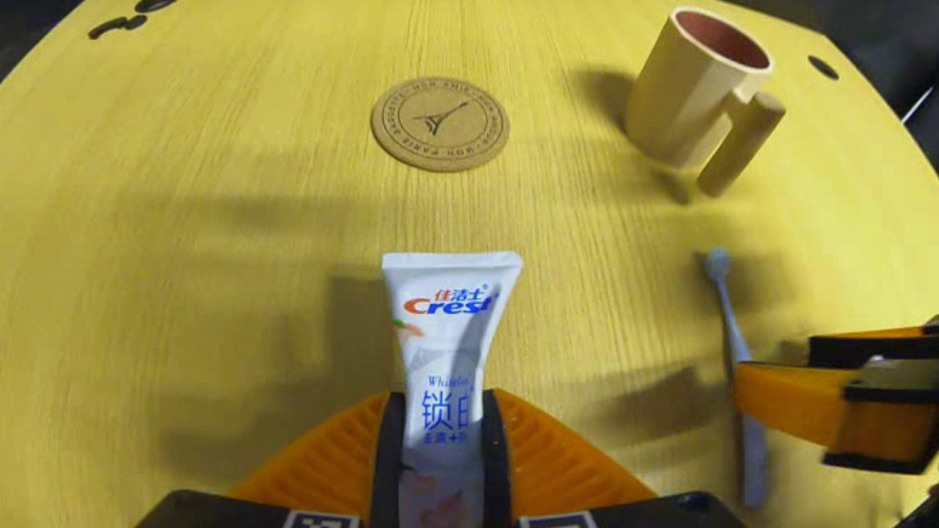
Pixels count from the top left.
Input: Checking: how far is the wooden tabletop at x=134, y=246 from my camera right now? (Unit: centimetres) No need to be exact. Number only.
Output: 21
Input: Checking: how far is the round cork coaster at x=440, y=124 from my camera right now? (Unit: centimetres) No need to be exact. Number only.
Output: 30
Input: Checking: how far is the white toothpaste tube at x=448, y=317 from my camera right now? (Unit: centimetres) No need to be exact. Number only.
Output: 14
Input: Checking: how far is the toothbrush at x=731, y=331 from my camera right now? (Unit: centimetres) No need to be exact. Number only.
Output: 22
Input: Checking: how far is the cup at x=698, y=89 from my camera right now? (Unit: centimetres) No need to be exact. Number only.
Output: 24
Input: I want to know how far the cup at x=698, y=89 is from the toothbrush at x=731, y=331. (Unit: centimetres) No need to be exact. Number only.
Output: 17
